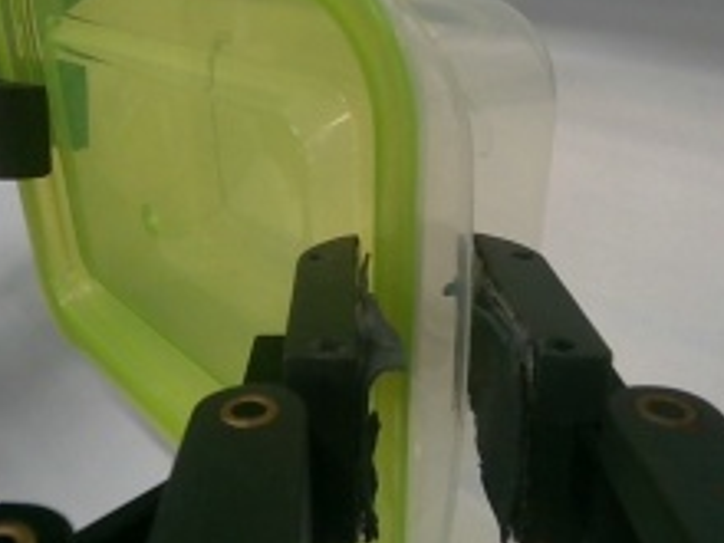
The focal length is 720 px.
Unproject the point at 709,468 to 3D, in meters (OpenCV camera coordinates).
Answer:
(0.030, 0.017, 0.061)

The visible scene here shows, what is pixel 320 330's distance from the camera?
0.080m

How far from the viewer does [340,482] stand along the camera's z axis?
7.6 centimetres

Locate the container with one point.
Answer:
(202,143)

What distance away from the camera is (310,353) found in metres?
0.075

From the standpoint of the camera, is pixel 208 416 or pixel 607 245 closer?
pixel 208 416

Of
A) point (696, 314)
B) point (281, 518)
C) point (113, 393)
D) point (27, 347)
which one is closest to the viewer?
point (281, 518)

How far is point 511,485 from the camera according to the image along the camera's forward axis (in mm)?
78

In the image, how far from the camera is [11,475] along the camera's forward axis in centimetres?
28.5

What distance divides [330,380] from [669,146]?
0.173 meters

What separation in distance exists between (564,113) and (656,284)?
7.1 centimetres

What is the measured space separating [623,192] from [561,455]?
155 millimetres

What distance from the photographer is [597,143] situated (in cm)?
22.5

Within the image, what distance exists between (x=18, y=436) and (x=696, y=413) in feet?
0.950

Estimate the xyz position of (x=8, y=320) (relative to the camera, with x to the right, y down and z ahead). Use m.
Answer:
(-0.167, 0.023, 0.336)

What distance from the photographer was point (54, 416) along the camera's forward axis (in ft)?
0.951

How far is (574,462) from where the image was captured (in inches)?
2.95

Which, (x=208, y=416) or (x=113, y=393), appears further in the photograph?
(x=113, y=393)
